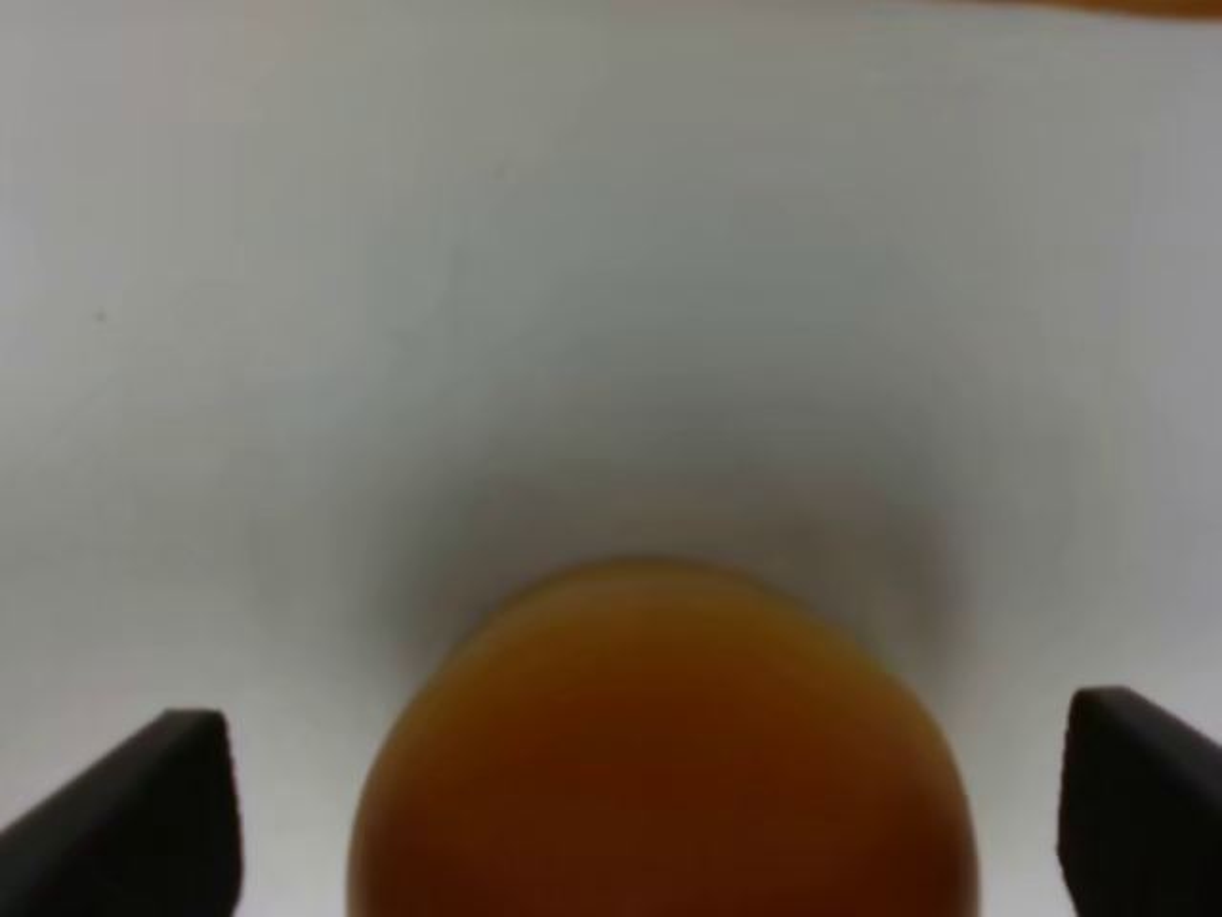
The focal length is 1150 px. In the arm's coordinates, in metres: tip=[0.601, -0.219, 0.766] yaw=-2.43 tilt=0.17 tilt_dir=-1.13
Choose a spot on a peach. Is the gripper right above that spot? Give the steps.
Peach: at (667, 751)
Spot straight below the gripper: (653, 761)
Offset right in the image ≈ 0.000 m
Offset up in the image ≈ 0.006 m
Image right, in the arm's axes = (cos(yaw), sin(yaw)) = (cos(-2.43), sin(-2.43)) = (-0.757, -0.653)
Image up, in the arm's axes = (-sin(yaw), cos(yaw)) = (0.653, -0.757)
Move = offset right × image right + offset up × image up = 0.000 × (-0.757, -0.653) + 0.006 × (0.653, -0.757) = (0.004, -0.005) m
Goal = tip + move = (0.601, -0.219) + (0.004, -0.005) = (0.605, -0.224) m
Length of the move = √(0.004² + (-0.005)²) = 0.006 m
Lined up (within 0.02 m)? 0.006 < 0.02, so yes
